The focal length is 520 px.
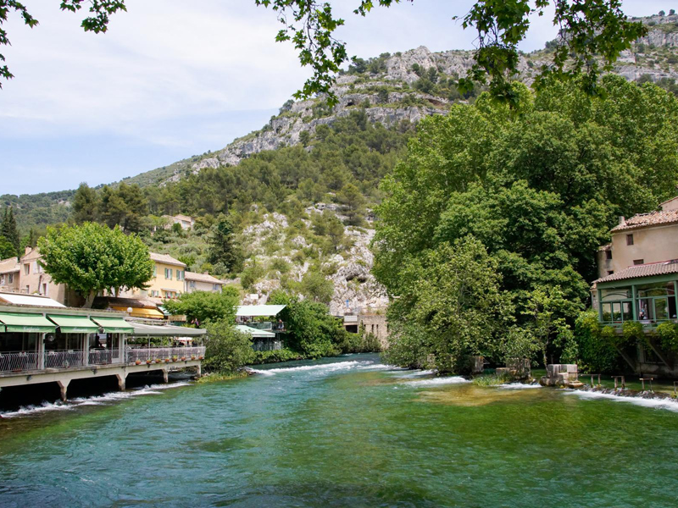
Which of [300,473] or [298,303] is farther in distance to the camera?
[298,303]

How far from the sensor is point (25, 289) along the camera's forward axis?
152 feet

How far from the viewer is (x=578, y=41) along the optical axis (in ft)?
23.8

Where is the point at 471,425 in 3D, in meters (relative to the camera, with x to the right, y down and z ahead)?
(4.26, 5.53, 16.89)

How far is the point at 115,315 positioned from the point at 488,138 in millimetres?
27783

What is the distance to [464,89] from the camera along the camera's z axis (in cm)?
726

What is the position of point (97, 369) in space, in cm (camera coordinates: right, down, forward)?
(-1219, 583, 2589)

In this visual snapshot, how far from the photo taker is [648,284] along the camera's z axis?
82.6ft

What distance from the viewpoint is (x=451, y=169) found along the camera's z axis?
133 feet

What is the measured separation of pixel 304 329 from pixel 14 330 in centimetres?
3894

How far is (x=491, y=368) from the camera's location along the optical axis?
117 feet

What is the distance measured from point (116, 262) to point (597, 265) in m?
34.4

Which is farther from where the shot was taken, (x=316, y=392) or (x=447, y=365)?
(x=447, y=365)

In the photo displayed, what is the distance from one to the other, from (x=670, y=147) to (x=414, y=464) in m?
34.1

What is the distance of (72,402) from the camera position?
23.8 meters

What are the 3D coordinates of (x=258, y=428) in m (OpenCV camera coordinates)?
(-2.73, 5.94, 17.60)

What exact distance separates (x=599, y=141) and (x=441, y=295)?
1339 cm

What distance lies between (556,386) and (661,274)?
272 inches

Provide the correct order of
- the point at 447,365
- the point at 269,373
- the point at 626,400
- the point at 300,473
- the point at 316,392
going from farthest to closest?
the point at 269,373
the point at 447,365
the point at 316,392
the point at 626,400
the point at 300,473

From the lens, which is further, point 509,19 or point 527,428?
point 527,428

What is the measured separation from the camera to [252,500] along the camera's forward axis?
10237 millimetres

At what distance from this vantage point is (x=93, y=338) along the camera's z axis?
32576 millimetres

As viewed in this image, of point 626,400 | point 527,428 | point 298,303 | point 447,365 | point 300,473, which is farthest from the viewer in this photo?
point 298,303
